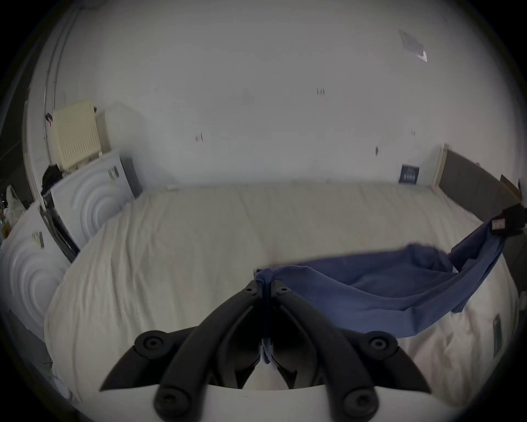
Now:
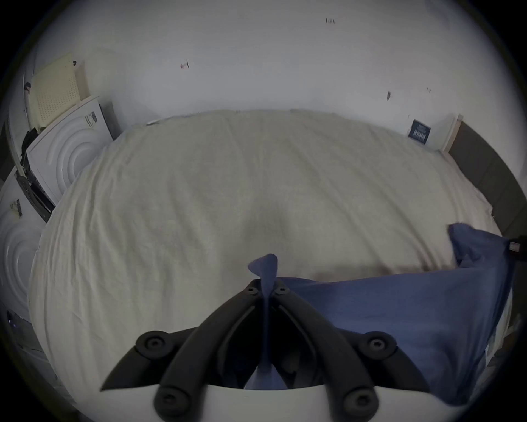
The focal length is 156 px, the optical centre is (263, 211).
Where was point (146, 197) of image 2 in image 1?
[186, 270]
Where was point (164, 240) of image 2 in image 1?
[208, 304]
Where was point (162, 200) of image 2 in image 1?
[201, 274]
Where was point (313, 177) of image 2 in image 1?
[308, 255]
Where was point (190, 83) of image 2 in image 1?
[204, 154]
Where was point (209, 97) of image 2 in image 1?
[221, 168]
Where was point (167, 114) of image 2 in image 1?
[183, 179]
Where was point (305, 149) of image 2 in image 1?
[303, 228]
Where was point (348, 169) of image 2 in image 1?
[336, 242]
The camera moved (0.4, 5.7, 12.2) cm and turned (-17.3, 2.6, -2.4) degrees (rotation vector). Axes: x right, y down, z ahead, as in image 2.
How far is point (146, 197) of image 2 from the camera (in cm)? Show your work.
Match in image 1: (186, 270)
Lens distortion: too large to triangulate
Depth by eye ~ 23.6 cm
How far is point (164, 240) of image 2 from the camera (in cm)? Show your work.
Match in image 1: (208, 304)
Lens distortion: too large to triangulate
Depth by eye ~ 18.4 cm
